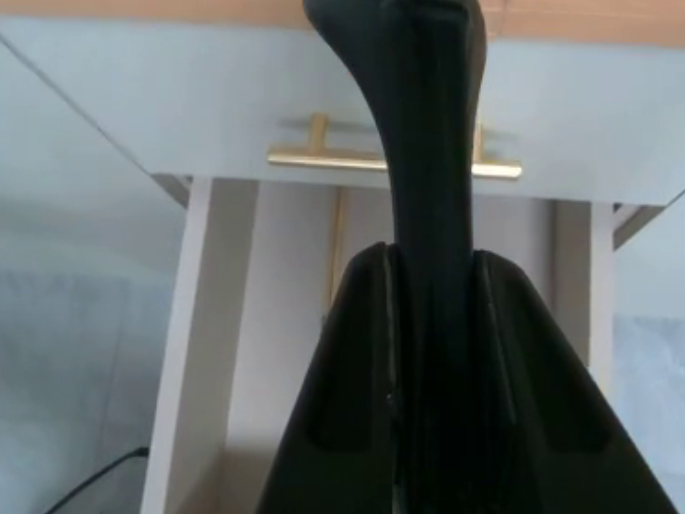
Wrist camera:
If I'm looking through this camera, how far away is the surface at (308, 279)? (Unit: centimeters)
63.7

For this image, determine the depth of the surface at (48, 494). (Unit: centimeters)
100.8

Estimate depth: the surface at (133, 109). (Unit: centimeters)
35.6

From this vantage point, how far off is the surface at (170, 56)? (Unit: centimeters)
29.6

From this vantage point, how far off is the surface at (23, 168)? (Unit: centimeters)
46.4

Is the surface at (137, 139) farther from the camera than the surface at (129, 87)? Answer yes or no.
yes

